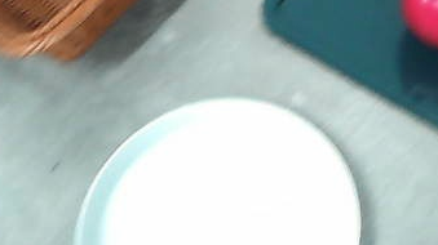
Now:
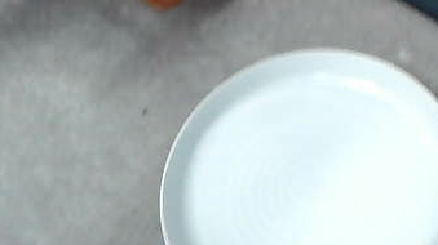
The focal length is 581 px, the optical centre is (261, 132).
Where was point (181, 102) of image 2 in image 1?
[92, 155]
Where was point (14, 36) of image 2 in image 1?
out of view
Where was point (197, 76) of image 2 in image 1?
[105, 128]
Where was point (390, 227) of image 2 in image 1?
out of view
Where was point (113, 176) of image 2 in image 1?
[27, 234]
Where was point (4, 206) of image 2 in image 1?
out of view
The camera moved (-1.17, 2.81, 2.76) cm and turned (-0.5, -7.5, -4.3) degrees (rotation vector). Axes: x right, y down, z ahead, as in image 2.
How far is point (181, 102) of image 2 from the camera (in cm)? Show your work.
Same point in image 1: (92, 155)
Lens distortion: small
Corrected for the turn = (92, 155) rotated by (0.5, 7.5, 4.3) degrees = (171, 140)
Parallax in y = 140 - 102 = 38 px
Pixels from centre = 140 - 132 = 8 px
Depth = (focal length × move down - pixels from centre × move ahead) / parallax = (581 × 2.81 - 8 × 2.76) / 38 = (1632.61 - 22.08) / 38 = 1610.53 / 38 = 42.4 cm
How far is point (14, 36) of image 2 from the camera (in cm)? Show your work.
Same point in image 1: out of view, so can't triangulate
Estimated depth ≈ 50.0 cm
